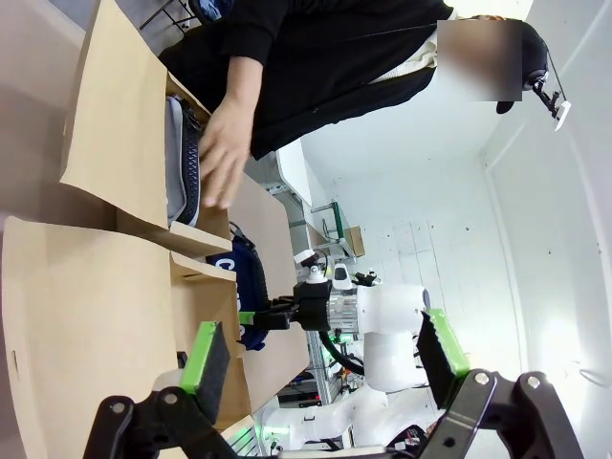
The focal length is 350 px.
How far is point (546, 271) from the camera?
2.50 m

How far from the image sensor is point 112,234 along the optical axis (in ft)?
0.97

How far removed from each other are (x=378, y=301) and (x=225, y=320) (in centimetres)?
25.8

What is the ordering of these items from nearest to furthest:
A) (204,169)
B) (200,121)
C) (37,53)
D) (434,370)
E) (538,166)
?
(434,370), (37,53), (204,169), (200,121), (538,166)

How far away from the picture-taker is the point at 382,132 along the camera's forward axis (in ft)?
9.85

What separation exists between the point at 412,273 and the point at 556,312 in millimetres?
1448

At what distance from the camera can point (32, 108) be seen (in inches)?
11.01

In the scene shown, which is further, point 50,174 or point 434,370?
point 50,174

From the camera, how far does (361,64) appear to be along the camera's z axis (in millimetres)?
634

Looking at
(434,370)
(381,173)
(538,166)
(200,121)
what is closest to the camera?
(434,370)

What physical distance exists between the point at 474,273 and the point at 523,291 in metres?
0.54

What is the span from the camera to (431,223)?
11.067 feet

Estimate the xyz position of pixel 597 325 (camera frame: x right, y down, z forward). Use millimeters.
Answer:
(2127, 664, 1820)

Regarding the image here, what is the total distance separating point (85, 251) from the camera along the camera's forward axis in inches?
10.27

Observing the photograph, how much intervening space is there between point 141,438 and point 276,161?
1.49m

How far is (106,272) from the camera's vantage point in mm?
279

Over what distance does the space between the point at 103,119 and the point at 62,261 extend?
12.6 centimetres

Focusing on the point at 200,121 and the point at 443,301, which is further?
the point at 443,301

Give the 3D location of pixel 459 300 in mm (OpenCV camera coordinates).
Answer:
(1504, 647, 3129)

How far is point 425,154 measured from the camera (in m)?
3.34

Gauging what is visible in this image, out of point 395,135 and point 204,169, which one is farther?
point 395,135

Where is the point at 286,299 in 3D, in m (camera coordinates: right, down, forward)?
(-0.036, 0.123, 0.645)

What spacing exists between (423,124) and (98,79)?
10.086 feet
